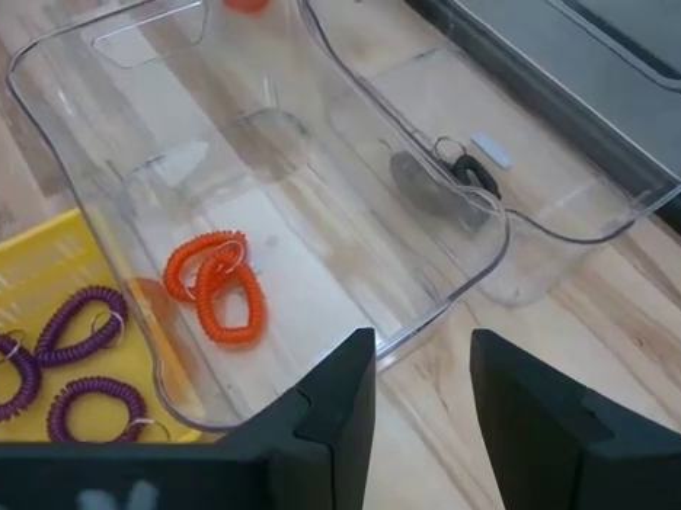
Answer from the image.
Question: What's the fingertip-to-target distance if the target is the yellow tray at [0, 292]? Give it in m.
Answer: It's 0.280 m.

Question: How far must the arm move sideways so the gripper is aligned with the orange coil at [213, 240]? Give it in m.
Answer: Approximately 0.122 m left.

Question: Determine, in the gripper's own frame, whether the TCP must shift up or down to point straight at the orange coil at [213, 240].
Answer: It's down in the gripper's frame.

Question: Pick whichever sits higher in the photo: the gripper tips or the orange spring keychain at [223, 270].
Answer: In the photo, the orange spring keychain at [223, 270] appears higher than the gripper tips.

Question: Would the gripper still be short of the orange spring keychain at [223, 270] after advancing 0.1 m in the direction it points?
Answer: Yes

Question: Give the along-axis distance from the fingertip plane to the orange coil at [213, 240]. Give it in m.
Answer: Around 0.206 m forward.

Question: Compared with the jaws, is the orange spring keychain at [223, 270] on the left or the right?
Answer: Confirmed: left.

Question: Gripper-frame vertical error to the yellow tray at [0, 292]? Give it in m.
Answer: Go 0.054 m down.

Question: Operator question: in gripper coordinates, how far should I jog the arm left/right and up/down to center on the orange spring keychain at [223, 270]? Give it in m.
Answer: You'd move 0.112 m left and 0.056 m down.

